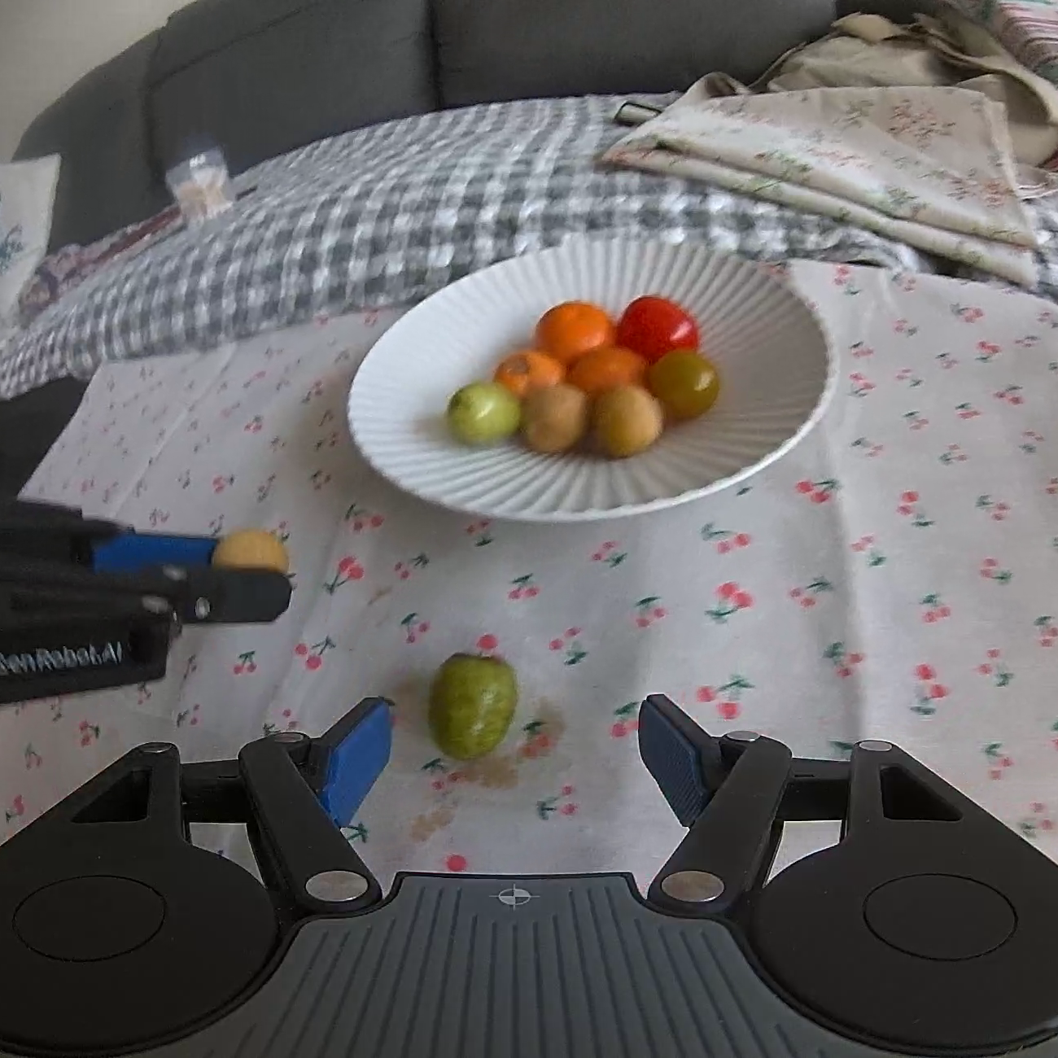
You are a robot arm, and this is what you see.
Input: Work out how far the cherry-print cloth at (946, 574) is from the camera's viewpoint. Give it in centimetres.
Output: Approx. 19 centimetres.
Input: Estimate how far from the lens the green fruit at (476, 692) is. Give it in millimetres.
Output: Approx. 181 millimetres.
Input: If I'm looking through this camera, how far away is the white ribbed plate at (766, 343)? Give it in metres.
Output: Approx. 0.25 metres.
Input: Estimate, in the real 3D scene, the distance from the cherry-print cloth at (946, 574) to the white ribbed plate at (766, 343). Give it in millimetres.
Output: Approx. 129 millimetres.
